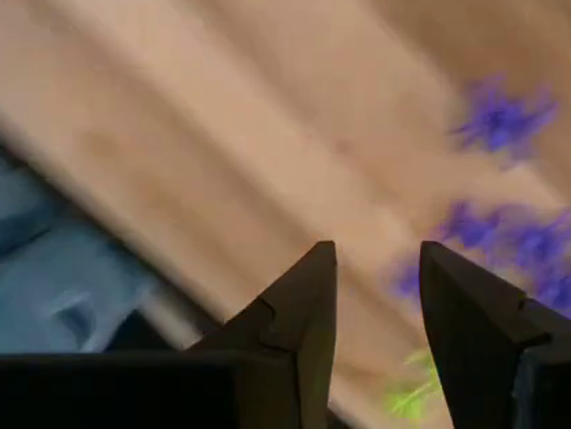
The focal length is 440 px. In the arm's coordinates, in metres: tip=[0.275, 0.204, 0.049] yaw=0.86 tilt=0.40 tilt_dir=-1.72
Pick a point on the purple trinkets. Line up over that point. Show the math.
Purple trinkets: at (537, 259)
Going straight down, the gripper lands at: (428, 152)
Gap right in the image ≈ 0.044 m
Gap up in the image ≈ -0.037 m
Image right, in the arm's axes = (cos(yaw), sin(yaw)) = (cos(0.86), sin(0.86)) = (0.652, 0.758)
Image up, in the arm's axes = (-sin(yaw), cos(yaw)) = (-0.758, 0.652)
Move = gap right × image right + gap up × image up = 0.044 × (0.652, 0.758) + (-0.037) × (-0.758, 0.652) = (0.057, 0.009) m
New position = tip + move = (0.275, 0.204) + (0.057, 0.009) = (0.332, 0.213) m
Distance to move = √(0.057² + 0.009²) = 0.058 m
Lined up before moving (within 0.02 m)? 0.058 ≥ 0.02, so no
